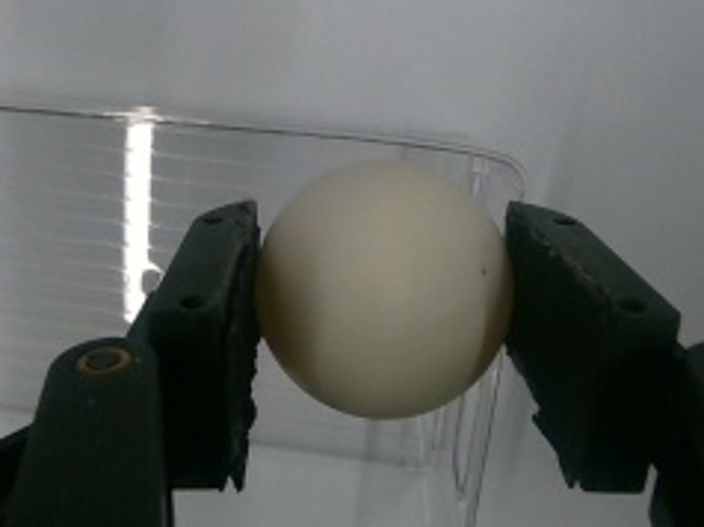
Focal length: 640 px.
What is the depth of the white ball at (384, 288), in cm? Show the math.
True size ≈ 3.3 cm
Endpoints: (258, 288), (510, 288)
Apparent size = 510 - 258 = 252 px
Distance from the camera = focal length * true size / apparent size = 640 * 3.3 / 252 = 8.4 cm
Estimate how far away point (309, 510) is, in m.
0.307
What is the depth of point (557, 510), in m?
0.297
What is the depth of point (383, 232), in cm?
8.2
